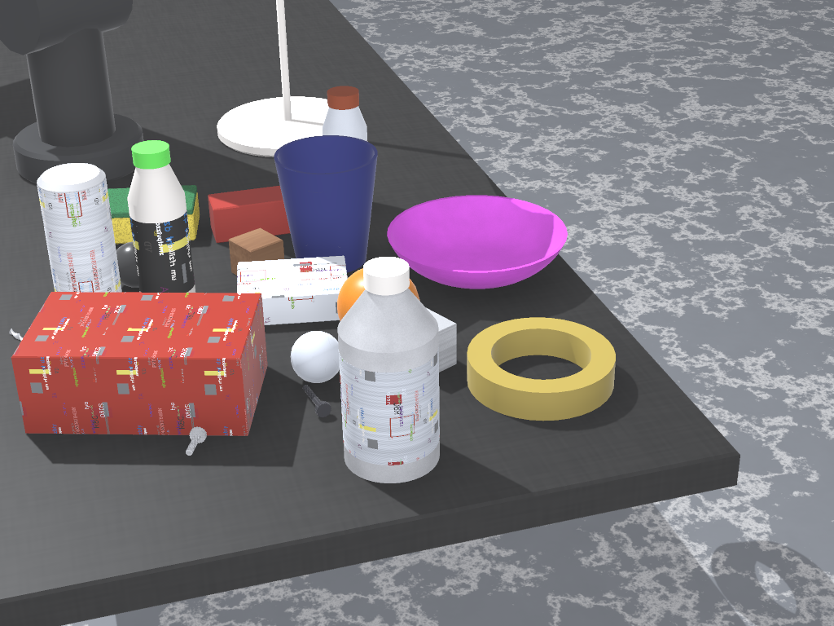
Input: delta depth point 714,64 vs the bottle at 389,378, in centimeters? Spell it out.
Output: two hundred ninety-three centimetres
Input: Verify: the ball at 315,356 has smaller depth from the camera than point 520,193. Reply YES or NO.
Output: YES
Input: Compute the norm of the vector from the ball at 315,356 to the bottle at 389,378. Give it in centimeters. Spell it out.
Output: fourteen centimetres
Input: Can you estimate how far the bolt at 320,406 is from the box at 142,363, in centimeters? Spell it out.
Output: thirteen centimetres
